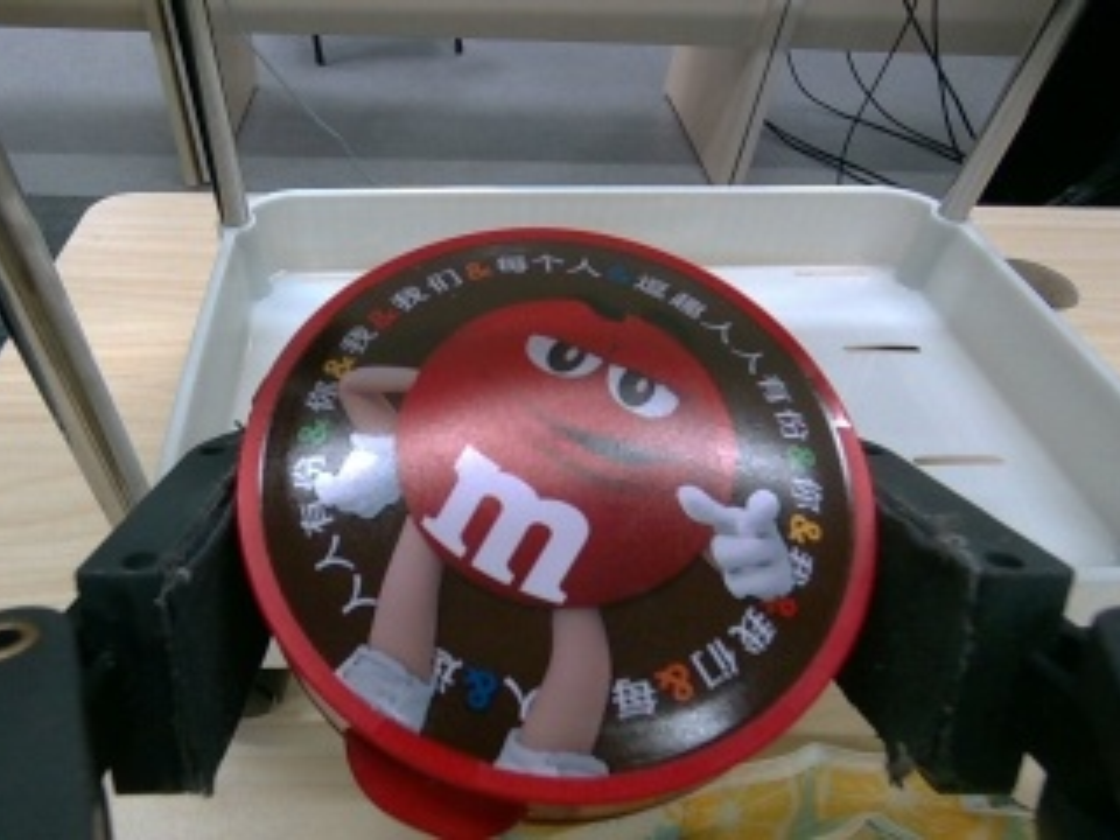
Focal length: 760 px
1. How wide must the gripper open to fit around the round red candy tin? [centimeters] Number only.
6.5
